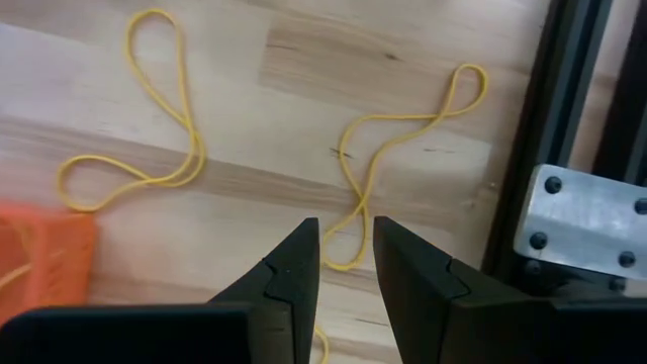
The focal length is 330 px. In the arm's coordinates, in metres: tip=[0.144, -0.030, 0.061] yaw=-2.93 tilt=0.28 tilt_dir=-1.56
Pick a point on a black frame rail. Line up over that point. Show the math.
Black frame rail: pixel (566, 131)
Going straight down, the gripper lands at: (331, 201)
Error right in the picture ≈ 0.126 m
Error up in the picture ≈ 0.039 m
Picture right, in the arm's axes = (cos(yaw), sin(yaw)) = (cos(-2.93), sin(-2.93)) = (-0.978, -0.210)
Picture up, in the arm's axes = (-sin(yaw), cos(yaw)) = (0.210, -0.978)
Move = error right · picture right + error up · picture up = 0.126 · (-0.978, -0.210) + 0.039 · (0.210, -0.978) = (-0.115, -0.065) m
New position = tip + move = (0.144, -0.030) + (-0.115, -0.065) = (0.029, -0.095) m
Distance to move = √((-0.115)² + (-0.065)²) = 0.132 m
Lined up to begin with (within 0.02 m)? 0.132 ≥ 0.02, so no
